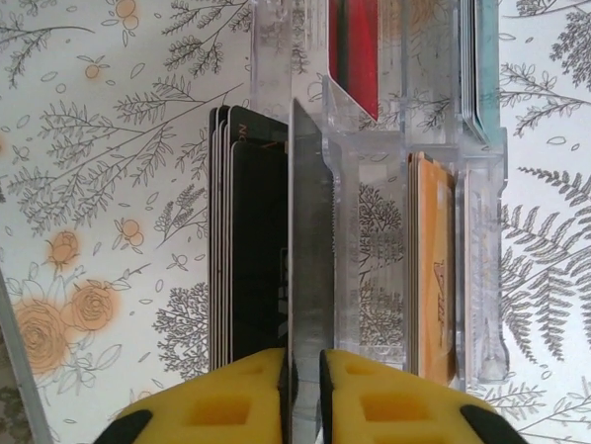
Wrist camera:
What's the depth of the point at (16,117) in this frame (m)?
0.239 m

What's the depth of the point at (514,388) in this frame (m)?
0.190 m

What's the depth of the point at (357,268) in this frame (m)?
0.200 m

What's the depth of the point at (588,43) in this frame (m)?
0.191 m

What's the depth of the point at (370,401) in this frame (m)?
0.067 m

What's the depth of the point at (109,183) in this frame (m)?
0.228 m

